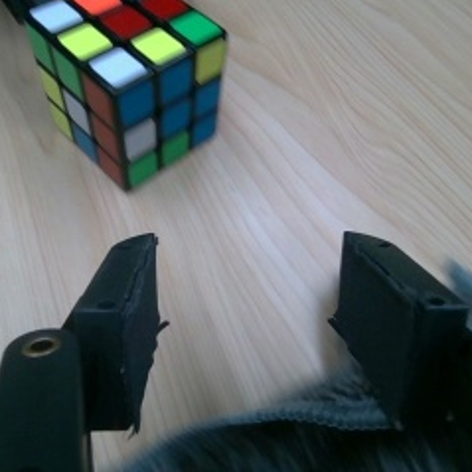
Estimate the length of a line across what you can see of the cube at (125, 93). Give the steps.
Real span ≈ 7.5 cm
Opposite edges: (46, 93), (220, 93)
Span in the image = 220 - 46 = 174 px
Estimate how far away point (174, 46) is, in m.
0.158
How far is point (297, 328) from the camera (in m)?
0.164
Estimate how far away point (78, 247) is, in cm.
17.4
